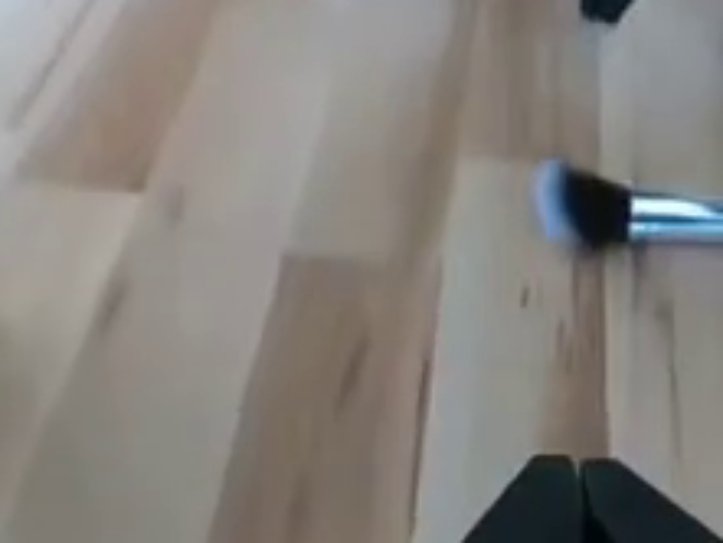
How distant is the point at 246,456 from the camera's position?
0.25 metres

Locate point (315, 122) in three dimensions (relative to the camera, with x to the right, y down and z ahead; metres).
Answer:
(-0.013, -0.046, 0.337)

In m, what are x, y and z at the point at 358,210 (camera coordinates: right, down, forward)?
(0.000, -0.017, 0.306)

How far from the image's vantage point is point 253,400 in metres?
0.26

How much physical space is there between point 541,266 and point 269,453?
9.3cm

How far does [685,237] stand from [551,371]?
64 millimetres

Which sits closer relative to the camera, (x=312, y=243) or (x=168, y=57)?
(x=312, y=243)

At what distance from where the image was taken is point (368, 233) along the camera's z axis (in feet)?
0.98

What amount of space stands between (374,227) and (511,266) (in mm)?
41

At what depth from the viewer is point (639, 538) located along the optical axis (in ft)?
0.27

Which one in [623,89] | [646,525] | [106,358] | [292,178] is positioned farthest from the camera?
[623,89]

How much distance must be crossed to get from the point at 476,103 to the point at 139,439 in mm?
159

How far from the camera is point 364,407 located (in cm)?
25.5

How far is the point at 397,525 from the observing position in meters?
0.23

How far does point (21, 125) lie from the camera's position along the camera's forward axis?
0.33 meters

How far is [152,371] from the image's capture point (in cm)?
26.4

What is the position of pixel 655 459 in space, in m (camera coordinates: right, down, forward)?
(0.070, 0.044, 0.242)

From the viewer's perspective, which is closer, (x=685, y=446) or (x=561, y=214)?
(x=685, y=446)

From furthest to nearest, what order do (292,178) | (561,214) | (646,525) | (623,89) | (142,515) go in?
(623,89)
(292,178)
(561,214)
(142,515)
(646,525)

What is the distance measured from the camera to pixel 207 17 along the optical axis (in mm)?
378

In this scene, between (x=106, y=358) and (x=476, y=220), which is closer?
(x=106, y=358)

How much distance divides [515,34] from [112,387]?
194 mm
